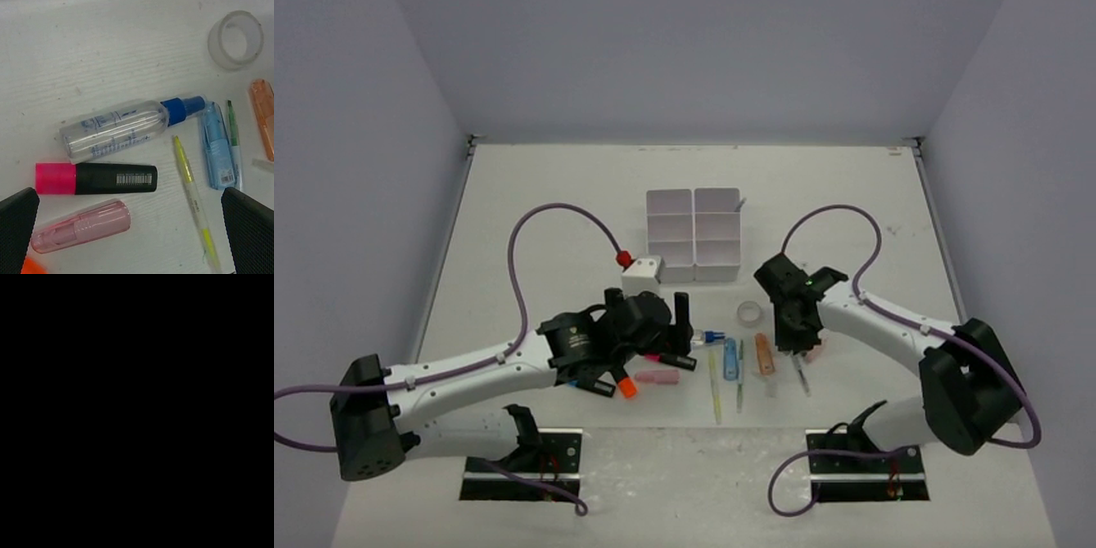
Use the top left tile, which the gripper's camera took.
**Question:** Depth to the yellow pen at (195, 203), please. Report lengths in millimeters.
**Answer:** 295 mm

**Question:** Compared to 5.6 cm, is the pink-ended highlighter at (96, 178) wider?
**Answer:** no

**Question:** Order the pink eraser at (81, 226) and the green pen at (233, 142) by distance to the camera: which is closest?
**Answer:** the pink eraser

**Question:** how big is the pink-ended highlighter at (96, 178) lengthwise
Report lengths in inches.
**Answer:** 4.1 in

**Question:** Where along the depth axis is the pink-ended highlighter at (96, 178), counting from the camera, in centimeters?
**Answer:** 25.9 cm

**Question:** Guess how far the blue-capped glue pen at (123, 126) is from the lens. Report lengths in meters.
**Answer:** 0.250 m

